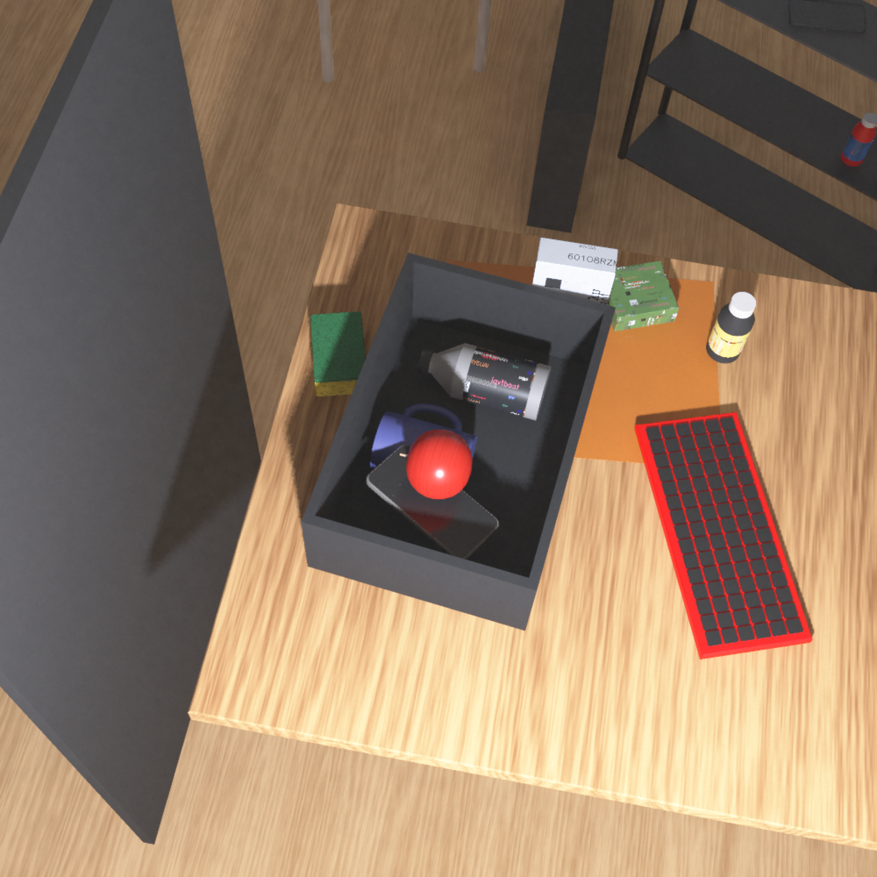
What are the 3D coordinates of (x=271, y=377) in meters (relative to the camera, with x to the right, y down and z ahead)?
(-0.354, -0.129, 2.523)

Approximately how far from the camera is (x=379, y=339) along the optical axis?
138.5 cm

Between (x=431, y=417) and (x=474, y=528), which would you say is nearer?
(x=474, y=528)

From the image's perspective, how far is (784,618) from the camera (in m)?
1.35

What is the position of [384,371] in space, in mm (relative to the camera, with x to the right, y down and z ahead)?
(-66, -82, 1450)

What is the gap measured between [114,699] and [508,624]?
63.7 cm

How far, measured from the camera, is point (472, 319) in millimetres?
1509

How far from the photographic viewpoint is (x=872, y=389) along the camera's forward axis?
59.88 inches

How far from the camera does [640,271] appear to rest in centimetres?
156.0

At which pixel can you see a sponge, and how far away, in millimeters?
(337, 352), 1472 millimeters

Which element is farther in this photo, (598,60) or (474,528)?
(598,60)

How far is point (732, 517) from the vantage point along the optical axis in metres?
1.40

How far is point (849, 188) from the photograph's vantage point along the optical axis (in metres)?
2.84

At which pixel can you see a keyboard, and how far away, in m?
(721,537), 1.391 m

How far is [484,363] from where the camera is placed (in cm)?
143.3

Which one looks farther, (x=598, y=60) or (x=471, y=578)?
(x=598, y=60)

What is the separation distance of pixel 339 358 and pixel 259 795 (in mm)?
982

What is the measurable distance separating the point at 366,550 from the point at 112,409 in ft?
1.27

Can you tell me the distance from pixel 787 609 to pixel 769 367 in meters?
0.34
